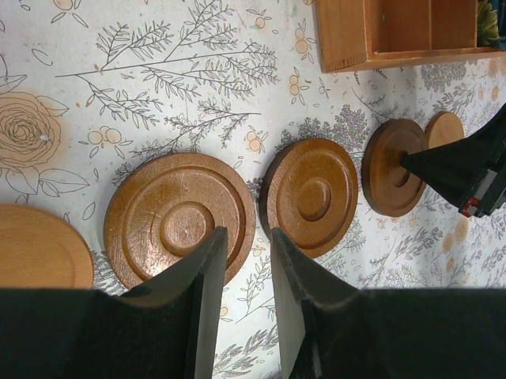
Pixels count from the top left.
Question: For alignment with the coaster seen at <310, 187>, is a rightward move of the end effector required?
A) Yes B) No
Answer: A) Yes

Question: How deep is the coaster seen at <310, 187> relative to the fingertips, in the gripper's pointing direction?
A) 198 mm B) 100 mm
Answer: B) 100 mm

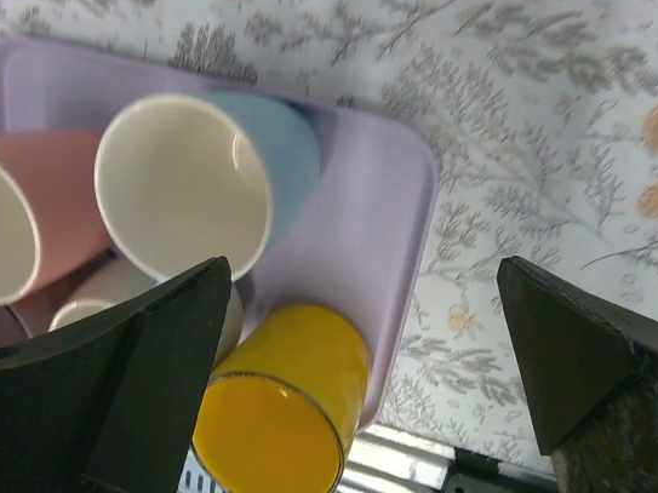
Question: For alignment with the yellow cup seen at <280, 411>, is a rightward move of the end effector required?
A) Yes B) No
Answer: B) No

Question: How deep is the pink cup seen at <40, 229> relative to the fingertips, in the gripper's pointing direction?
A) 70 mm B) 50 mm
Answer: B) 50 mm

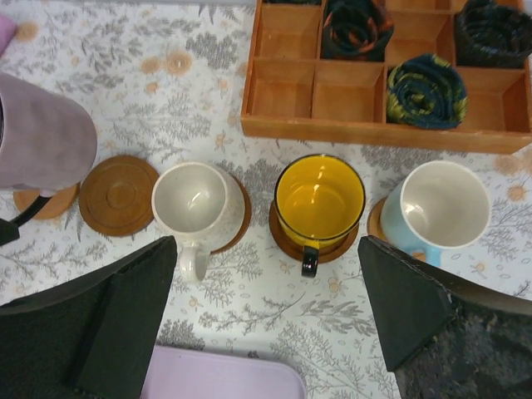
Question: For alignment with the white cup seen at <198, 205>, is a rightward move of the end effector required?
A) No B) Yes
Answer: A) No

Question: How deep is the yellow cup seen at <320, 195> relative to the fingertips, in the gripper's pointing direction?
A) 342 mm B) 99 mm C) 53 mm D) 184 mm
Answer: D) 184 mm

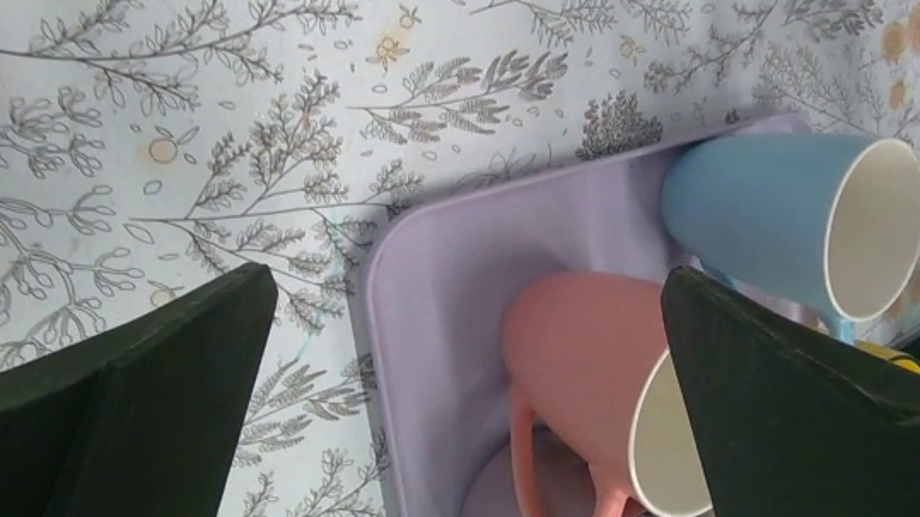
Question: For alignment with the light blue cup, is a rightward move of the end effector required?
A) Yes B) No
Answer: A) Yes

Question: How deep is the lavender tray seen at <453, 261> relative to the fingertips, in the gripper's pointing direction?
A) 8 mm B) 18 mm C) 86 mm D) 40 mm
Answer: C) 86 mm

